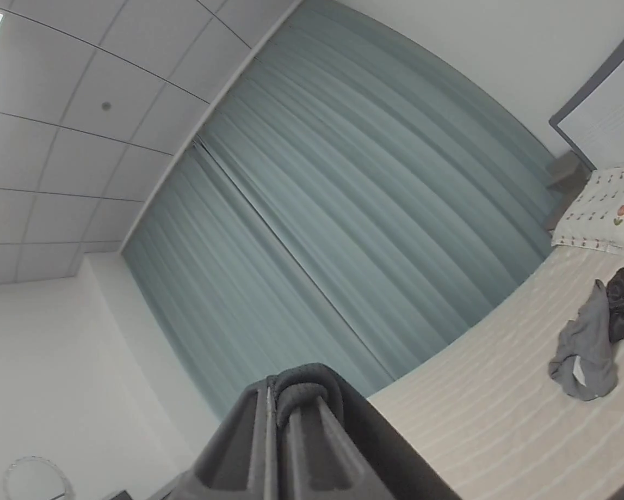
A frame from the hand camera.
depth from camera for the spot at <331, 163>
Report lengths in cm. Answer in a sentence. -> The spot at <331, 163> lies at roughly 191.8 centimetres from the camera.
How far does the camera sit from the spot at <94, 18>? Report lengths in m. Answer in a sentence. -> The spot at <94, 18> sits 1.004 metres from the camera.
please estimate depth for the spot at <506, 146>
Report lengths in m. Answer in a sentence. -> The spot at <506, 146> lies at roughly 1.524 metres from the camera.
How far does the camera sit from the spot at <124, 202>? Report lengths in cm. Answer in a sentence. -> The z-distance from the camera to the spot at <124, 202> is 234.7 centimetres.
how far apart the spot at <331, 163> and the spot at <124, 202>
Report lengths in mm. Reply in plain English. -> Straight-line distance, the spot at <331, 163> to the spot at <124, 202>: 2013 millimetres.
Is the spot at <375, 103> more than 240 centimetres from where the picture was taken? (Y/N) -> N
